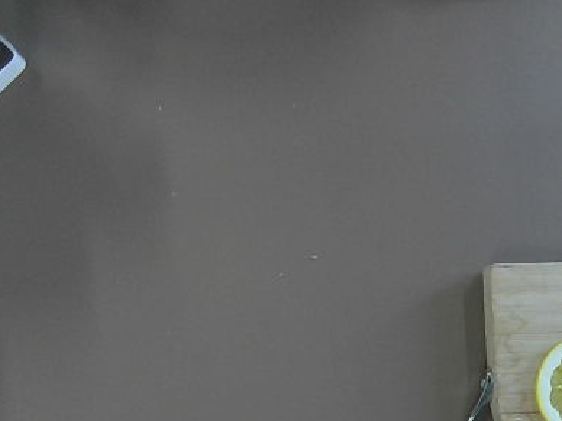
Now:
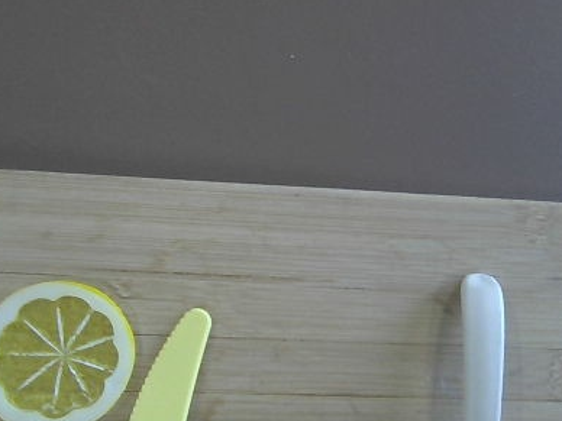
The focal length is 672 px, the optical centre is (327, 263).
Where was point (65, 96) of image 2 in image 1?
[549, 210]
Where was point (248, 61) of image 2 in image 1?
out of view
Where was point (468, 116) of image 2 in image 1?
out of view
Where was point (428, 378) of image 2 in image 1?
out of view
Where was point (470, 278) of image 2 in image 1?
out of view
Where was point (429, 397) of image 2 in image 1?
out of view
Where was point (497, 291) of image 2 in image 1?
out of view
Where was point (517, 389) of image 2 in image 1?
out of view
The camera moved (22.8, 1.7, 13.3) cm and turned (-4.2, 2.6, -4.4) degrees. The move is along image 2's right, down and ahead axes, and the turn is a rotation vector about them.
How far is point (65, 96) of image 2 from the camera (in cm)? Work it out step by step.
Match in image 1: (549, 210)
Lens distortion: small
With the camera's turn undone = (549, 210) rotated by (4.2, -2.6, 4.4) degrees = (522, 177)
Shift in x = 522 - 65 = 457 px
Pixels from centre = 522 - 327 = 195 px
Depth = (focal length * move right - pixels from centre * move ahead) / shift = (672 * 22.8 - 195 * 13.3) / 457 = (15321.6 - 2593.5) / 457 = 12728.1 / 457 = 27.9 cm
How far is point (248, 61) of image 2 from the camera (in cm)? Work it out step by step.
Match in image 1: out of view, so can't triangulate
Depth ≈ 28.9 cm
